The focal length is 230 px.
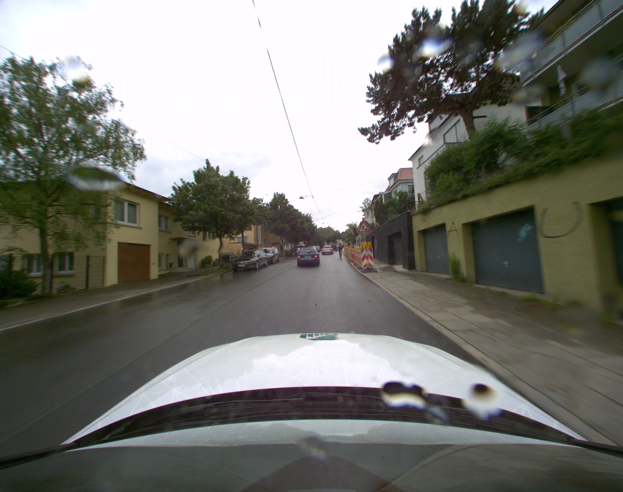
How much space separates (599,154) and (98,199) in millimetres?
16118

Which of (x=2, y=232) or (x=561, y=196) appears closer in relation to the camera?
(x=561, y=196)

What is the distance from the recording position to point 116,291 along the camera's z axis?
10.7m

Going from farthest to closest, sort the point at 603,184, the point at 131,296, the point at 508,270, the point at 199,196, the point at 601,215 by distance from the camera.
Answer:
the point at 199,196, the point at 131,296, the point at 508,270, the point at 601,215, the point at 603,184

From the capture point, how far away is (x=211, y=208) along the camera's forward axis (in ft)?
51.7

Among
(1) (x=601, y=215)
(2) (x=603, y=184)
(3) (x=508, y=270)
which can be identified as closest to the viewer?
(2) (x=603, y=184)

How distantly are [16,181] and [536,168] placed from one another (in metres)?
17.0

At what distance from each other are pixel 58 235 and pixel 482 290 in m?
16.7

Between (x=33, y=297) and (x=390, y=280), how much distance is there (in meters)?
14.1

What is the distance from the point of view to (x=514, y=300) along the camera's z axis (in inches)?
214

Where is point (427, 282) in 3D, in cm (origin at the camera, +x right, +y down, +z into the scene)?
(400, 134, 832)

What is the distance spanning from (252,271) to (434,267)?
11.3 m

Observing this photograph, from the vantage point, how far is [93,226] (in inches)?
497

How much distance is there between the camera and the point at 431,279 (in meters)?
8.95

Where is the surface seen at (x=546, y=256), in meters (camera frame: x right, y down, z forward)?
(5.14, 0.26, 5.19)

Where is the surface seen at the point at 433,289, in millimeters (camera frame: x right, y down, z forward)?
(3643, 1357, 7202)

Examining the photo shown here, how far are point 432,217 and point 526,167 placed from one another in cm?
497

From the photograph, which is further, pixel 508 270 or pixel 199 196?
pixel 199 196

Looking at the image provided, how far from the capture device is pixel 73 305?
757cm

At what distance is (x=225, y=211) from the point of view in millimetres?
16676

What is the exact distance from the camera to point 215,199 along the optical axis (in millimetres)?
16667

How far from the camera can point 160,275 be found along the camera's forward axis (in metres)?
16.9
